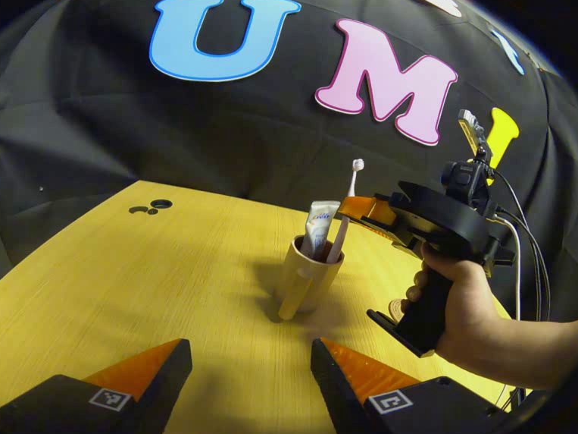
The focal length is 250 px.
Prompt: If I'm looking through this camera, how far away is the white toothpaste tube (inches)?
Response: About 12.7 inches.

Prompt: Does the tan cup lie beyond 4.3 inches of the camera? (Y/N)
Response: Y.

